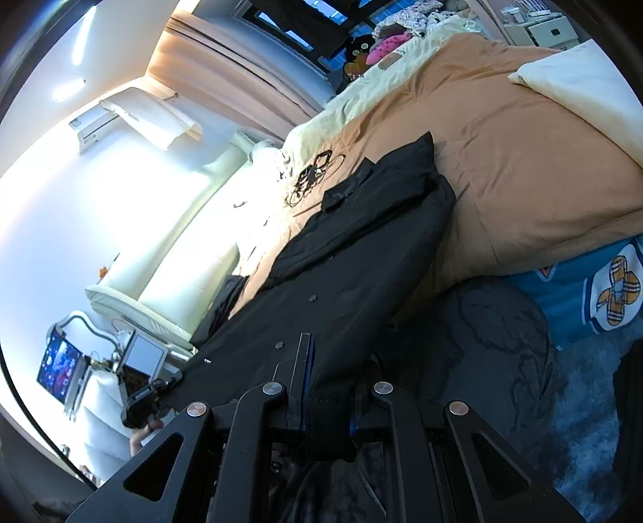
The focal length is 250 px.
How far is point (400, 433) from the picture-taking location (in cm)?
5.7

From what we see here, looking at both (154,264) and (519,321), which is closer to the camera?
(519,321)

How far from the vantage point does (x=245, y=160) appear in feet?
6.071

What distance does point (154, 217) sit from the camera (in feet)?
4.097

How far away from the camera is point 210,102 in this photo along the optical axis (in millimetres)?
1588

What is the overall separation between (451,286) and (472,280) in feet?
0.086

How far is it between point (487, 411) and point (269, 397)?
0.559 ft

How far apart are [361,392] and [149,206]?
1.670 metres

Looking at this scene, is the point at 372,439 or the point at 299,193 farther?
the point at 299,193

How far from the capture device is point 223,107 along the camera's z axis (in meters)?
1.625

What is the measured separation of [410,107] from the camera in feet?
2.290

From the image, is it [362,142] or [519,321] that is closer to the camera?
[519,321]

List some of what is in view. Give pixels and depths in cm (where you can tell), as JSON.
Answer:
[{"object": "bed", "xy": [523, 160], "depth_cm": 21.5}, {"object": "pillow", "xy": [575, 84]}, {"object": "screen", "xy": [60, 362]}, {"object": "garment", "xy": [362, 241]}]

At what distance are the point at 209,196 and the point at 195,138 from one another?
589mm

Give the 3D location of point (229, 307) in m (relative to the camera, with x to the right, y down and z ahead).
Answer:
(-0.345, 0.109, 0.864)

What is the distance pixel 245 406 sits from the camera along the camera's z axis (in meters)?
0.070

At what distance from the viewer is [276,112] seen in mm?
1637

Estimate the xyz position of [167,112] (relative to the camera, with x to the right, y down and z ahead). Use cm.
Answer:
(-122.9, -129.1, 134.1)
